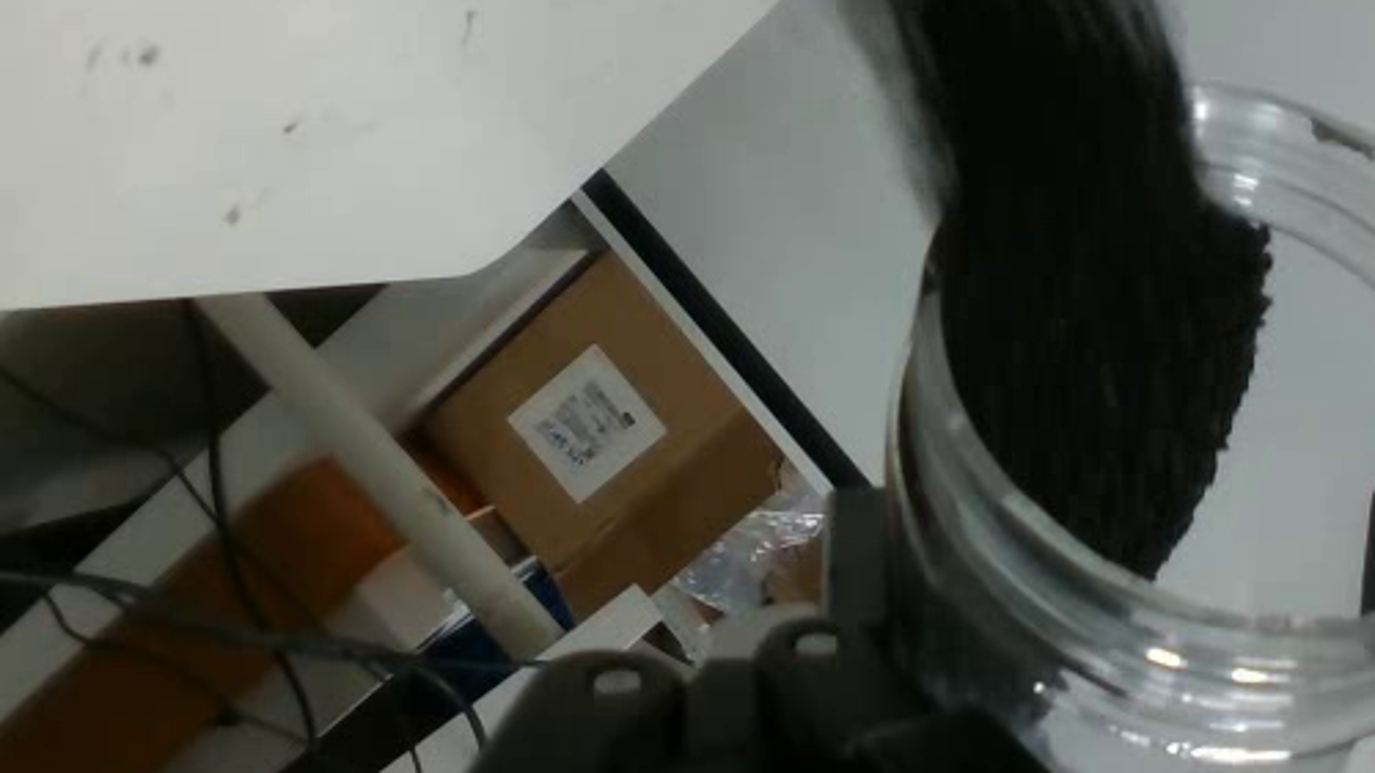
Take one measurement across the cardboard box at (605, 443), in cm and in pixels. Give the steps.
Physical size ≈ 23.5 cm
Edges: (516, 338), (697, 553)
Size in the image = √((697 - 516)² + (553 - 338)²) = 281 px
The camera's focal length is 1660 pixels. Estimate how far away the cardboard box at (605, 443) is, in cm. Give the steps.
Depth = focal length · physical size / size in the image = 1660 · 23.5 / 281 = 138.8 cm
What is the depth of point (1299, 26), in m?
1.10
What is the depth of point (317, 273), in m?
0.67
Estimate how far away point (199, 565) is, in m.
1.27
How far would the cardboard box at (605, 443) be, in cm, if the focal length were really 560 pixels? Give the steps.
Depth = focal length · physical size / size in the image = 560 · 23.5 / 281 = 46.8 cm
